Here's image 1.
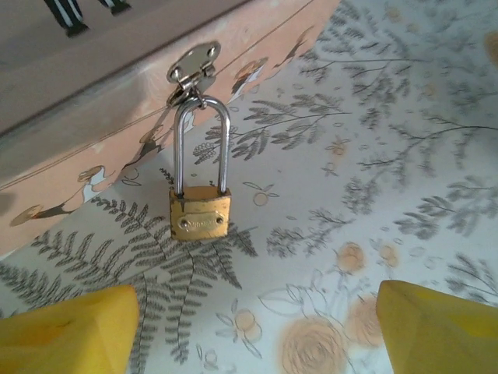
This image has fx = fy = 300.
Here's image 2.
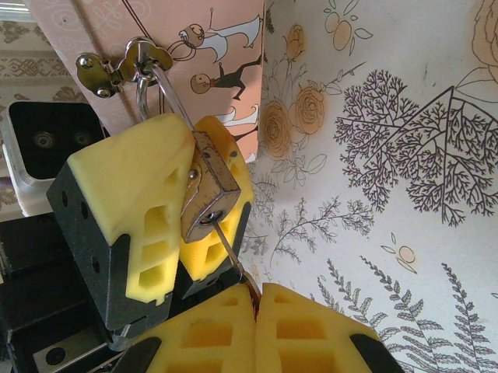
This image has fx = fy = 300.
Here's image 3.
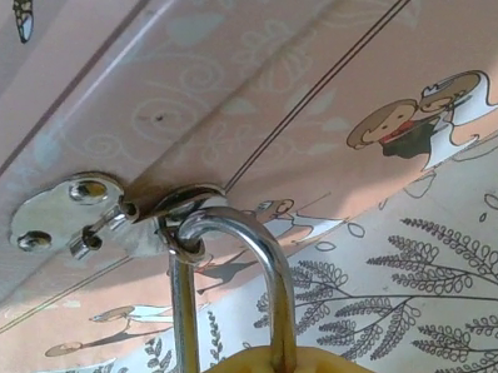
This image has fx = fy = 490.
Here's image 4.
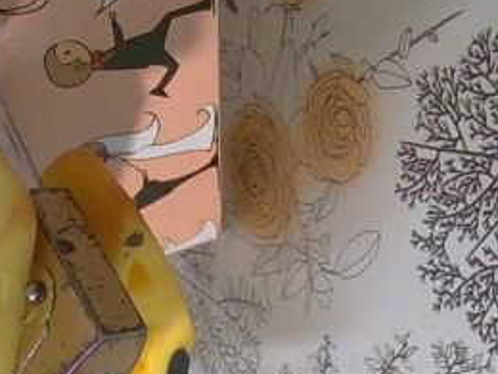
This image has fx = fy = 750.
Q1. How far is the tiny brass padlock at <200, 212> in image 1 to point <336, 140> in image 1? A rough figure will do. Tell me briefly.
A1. Straight line: 4 in.

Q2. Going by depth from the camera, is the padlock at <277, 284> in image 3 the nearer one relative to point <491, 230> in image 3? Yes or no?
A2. Yes.

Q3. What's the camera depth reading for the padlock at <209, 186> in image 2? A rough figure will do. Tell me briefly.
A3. 4 in, roughly.

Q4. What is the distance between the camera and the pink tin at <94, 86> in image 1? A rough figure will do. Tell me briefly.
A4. Roughly 3 in.

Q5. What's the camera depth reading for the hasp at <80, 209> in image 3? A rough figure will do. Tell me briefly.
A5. Around 3 in.

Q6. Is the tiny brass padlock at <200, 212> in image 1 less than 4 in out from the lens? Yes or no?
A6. No.

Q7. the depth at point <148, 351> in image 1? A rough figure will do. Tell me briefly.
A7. Estimated at 6 in.

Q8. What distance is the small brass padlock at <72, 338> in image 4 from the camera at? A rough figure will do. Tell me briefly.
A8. Its depth is about 4 in.

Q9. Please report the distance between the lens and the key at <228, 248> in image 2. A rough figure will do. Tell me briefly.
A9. 4 in from the camera.

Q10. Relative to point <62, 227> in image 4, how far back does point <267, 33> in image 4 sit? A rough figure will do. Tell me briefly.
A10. Point <267, 33> in image 4 sits 4 in further back.

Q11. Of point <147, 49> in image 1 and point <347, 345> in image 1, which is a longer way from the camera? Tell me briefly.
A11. That's point <347, 345> in image 1.

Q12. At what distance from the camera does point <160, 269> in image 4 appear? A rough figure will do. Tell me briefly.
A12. 4 in or so.

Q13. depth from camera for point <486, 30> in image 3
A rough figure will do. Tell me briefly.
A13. The camera is 3 in from point <486, 30> in image 3.

